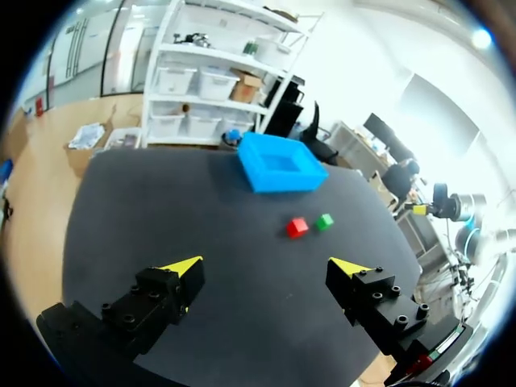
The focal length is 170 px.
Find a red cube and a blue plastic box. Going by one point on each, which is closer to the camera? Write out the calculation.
Red cube: pixel (298, 227), depth ≈ 35.1 cm
Blue plastic box: pixel (280, 164), depth ≈ 53.3 cm
Depths: 35.1 < 53.3
Answer: red cube
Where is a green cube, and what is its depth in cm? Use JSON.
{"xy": [323, 223], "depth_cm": 40.6}
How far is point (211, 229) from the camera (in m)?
0.30
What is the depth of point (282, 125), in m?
1.79
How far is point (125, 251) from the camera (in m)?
0.19
